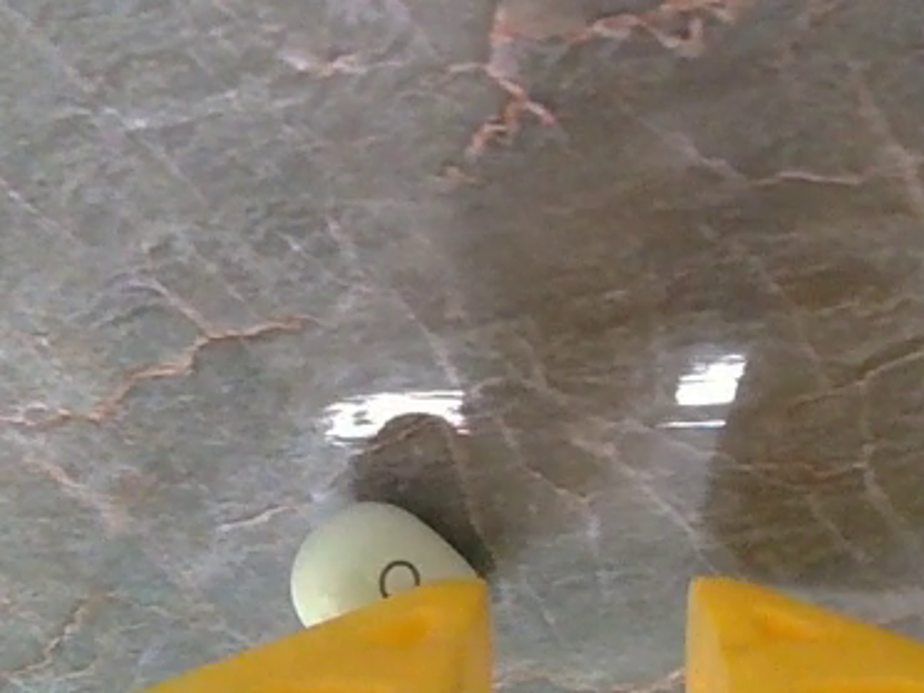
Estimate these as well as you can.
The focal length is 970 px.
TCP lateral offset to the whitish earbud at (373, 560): 2.2 cm left
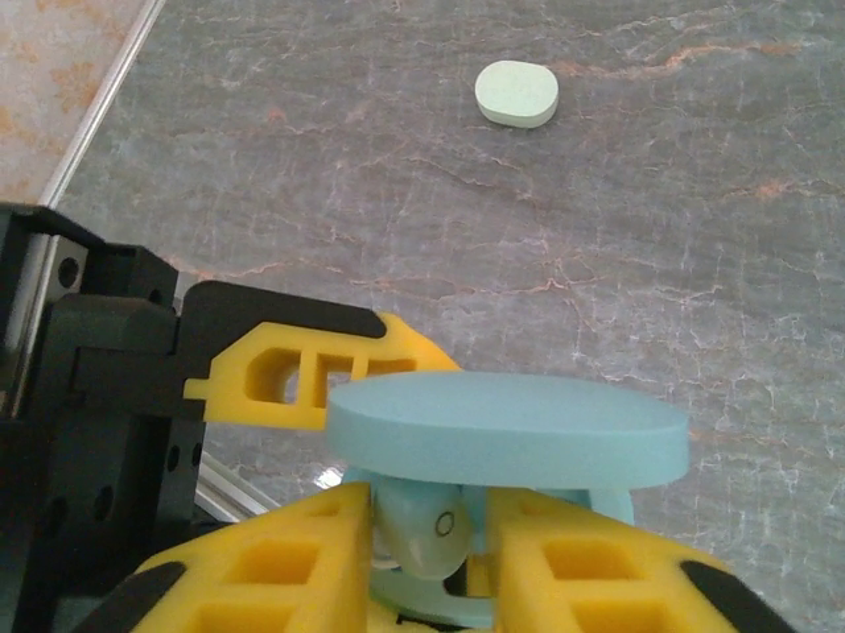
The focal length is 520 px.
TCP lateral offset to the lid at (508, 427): 1.1 cm right
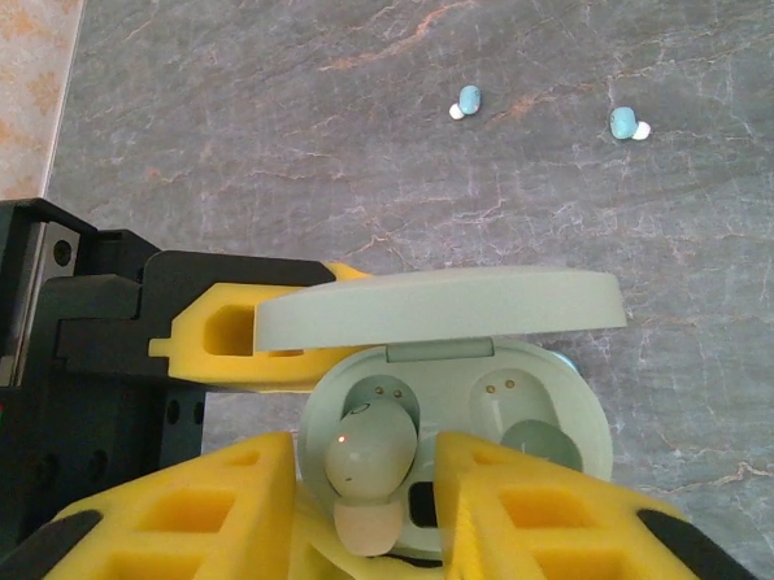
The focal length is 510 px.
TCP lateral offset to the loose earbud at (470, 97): 8.1 cm right
